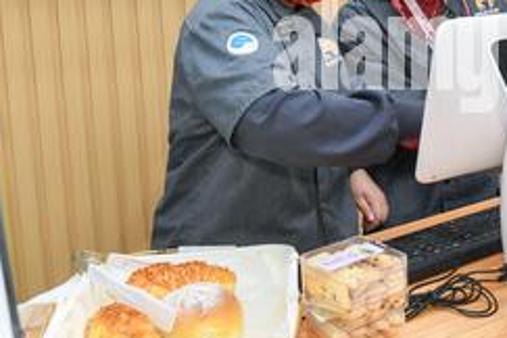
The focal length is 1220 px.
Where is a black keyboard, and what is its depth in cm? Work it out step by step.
Location: (449, 245)
Endpoints: (407, 259), (499, 228)
Span in the image = √((499 - 407)² + (259 - 228)²) = 97 px
Actual span ≈ 13.5 cm
Depth = focal length × actual span / span in the image = 1220 × 13.5 / 97 = 169.8 cm
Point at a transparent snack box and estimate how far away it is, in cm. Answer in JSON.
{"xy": [355, 305], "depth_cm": 136.6}
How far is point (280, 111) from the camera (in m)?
1.677
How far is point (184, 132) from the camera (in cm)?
186.9
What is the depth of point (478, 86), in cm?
160.1
